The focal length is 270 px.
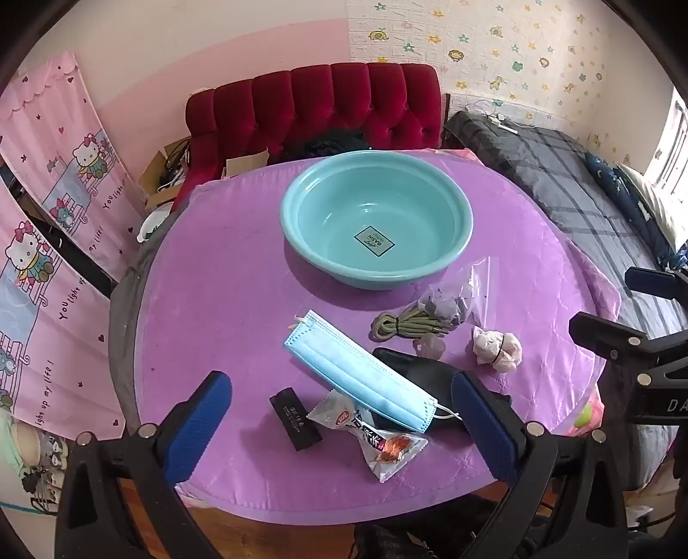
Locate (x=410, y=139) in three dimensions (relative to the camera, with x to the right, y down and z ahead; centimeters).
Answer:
(35.6, -78.6, 111.8)

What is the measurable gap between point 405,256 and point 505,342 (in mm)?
204

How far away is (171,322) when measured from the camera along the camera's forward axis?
0.373 metres

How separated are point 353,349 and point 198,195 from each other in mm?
515

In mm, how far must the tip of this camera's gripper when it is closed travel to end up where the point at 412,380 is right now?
191

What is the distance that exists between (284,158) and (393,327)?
1017 mm

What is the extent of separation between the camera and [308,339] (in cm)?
26.1

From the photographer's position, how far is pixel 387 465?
25.9 centimetres

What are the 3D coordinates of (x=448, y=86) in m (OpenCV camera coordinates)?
(0.608, -1.172, 1.022)

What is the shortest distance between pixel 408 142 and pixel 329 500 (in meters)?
1.396

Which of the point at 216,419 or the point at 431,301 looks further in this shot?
the point at 431,301

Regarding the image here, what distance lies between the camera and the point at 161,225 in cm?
47.3

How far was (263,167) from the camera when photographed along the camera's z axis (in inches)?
22.00

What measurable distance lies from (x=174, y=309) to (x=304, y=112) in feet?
3.482

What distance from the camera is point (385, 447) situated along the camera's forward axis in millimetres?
251

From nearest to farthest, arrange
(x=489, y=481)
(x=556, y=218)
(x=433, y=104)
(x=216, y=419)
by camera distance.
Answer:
(x=216, y=419) → (x=489, y=481) → (x=556, y=218) → (x=433, y=104)

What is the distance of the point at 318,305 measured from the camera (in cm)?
38.0

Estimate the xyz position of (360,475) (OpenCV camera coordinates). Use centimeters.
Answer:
(2.6, 21.3, 26.4)

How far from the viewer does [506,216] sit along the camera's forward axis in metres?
0.435

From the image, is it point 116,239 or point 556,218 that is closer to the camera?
point 556,218

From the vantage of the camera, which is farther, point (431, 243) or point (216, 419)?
point (431, 243)

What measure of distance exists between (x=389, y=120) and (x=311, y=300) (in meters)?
1.108

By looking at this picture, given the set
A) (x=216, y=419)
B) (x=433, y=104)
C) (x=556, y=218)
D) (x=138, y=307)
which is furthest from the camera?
(x=433, y=104)

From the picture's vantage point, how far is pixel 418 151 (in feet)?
1.944

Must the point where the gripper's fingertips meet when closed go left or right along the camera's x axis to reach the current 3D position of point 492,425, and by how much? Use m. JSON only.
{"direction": "right", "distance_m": 0.052}

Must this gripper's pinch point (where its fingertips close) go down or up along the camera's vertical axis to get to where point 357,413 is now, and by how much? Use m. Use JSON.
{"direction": "down", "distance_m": 0.086}

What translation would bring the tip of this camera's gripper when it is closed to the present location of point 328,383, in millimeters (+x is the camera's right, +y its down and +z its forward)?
(-14, 75, 195)
